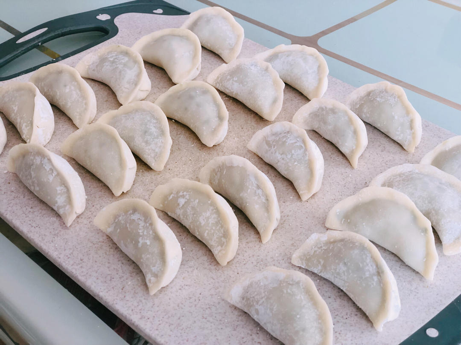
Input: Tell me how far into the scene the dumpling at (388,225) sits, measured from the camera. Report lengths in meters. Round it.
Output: 0.53 meters, roughly.
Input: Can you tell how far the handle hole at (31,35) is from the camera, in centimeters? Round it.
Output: It's roughly 72 centimeters from the lens.
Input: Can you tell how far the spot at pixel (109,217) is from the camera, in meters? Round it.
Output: It's roughly 0.53 meters from the lens.
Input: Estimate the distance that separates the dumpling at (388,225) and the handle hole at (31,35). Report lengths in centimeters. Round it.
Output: It's about 41 centimeters.
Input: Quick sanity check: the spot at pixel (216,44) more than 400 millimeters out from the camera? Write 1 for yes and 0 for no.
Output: 1
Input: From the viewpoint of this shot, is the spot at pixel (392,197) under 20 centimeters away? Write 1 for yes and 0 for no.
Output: 0
